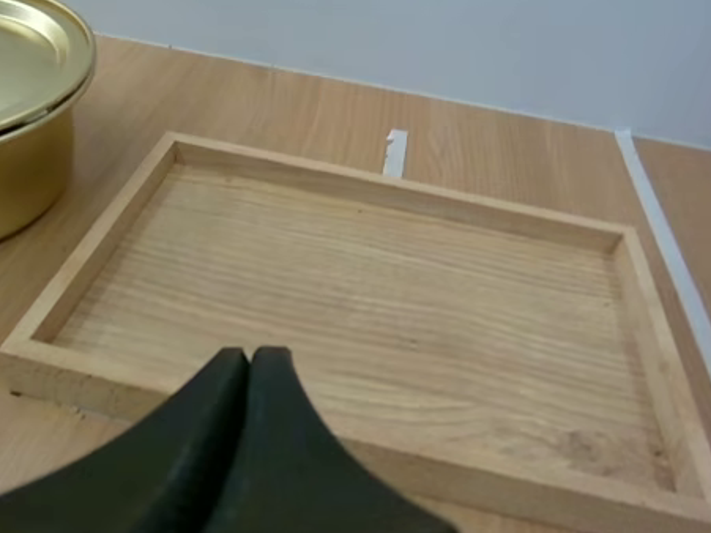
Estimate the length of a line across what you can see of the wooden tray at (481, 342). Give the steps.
True size: about 26.2 cm
Edge pixels: (71, 254), (692, 400)
Size in the image = sqrt((692 - 71)^2 + (400 - 254)^2) = 638 px
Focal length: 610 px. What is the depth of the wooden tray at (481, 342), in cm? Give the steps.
Depth = focal length * true size / size in the image = 610 * 26.2 / 638 = 25.1 cm
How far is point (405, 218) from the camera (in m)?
0.330
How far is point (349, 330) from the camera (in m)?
0.266
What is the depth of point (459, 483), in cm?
21.4
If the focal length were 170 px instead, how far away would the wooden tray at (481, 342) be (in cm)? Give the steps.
Depth = focal length * true size / size in the image = 170 * 26.2 / 638 = 7.0 cm
